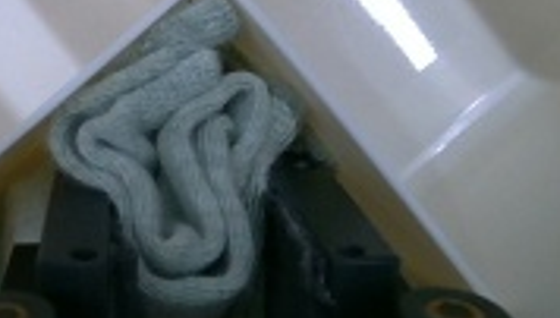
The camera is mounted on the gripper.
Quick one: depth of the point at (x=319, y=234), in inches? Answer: around 3.1 in
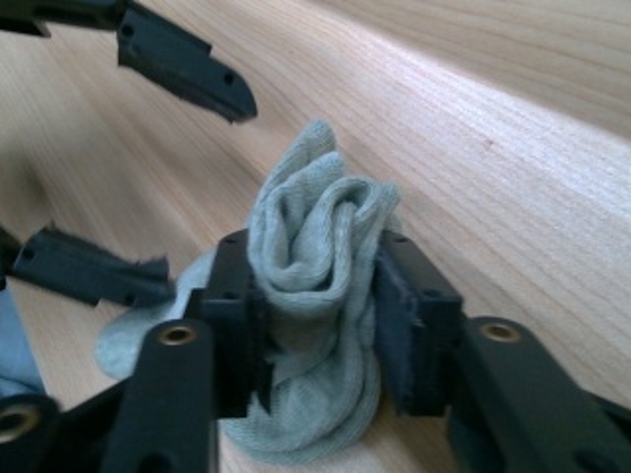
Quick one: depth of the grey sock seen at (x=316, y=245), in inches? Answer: around 3.5 in
